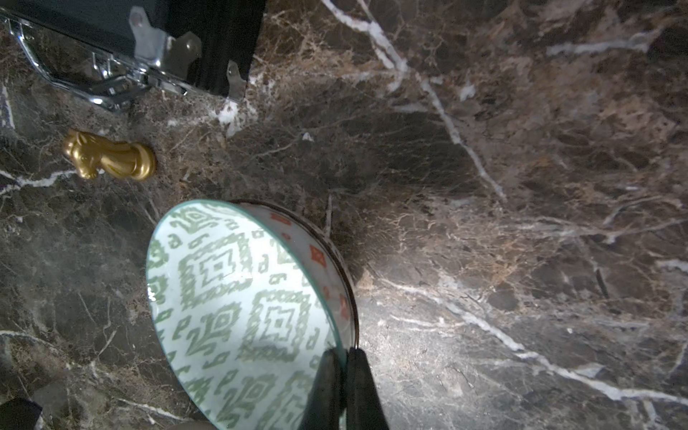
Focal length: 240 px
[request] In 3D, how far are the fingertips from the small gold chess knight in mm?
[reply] About 209mm from the small gold chess knight.
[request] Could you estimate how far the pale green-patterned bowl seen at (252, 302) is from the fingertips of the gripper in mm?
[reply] 83mm in a straight line.
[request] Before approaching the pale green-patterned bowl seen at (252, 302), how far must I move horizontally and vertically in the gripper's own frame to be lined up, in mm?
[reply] Shift 58mm to the left and 26mm down.
